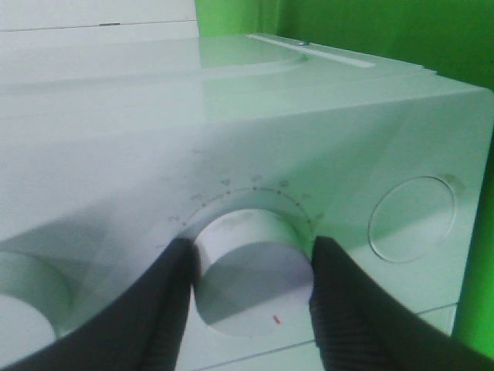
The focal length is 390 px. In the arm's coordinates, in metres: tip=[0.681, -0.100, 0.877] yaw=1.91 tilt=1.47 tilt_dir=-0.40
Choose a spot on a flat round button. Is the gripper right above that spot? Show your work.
Flat round button: at (413, 220)
Going straight down, the gripper lands at: (248, 271)
Error right in the picture ≈ -0.009 m (as if seen from straight overhead; perspective puts the point's pixel right of the landing spot)
Error up in the picture ≈ -0.004 m
Picture right, in the arm's axes = (cos(yaw), sin(yaw)) = (cos(1.91), sin(1.91)) = (-0.333, 0.943)
Picture up, in the arm's axes = (-sin(yaw), cos(yaw)) = (-0.943, -0.333)
Move = error right * picture right + error up * picture up = -0.009 * (-0.333, 0.943) + (-0.004) * (-0.943, -0.333) = (0.007, -0.007) m
New position = tip + move = (0.681, -0.100) + (0.007, -0.007) = (0.688, -0.107) m
Length of the move = sqrt(0.007^2 + (-0.007)^2) = 0.010 m
Lined up (within 0.02 m)? 0.010 < 0.02, so yes
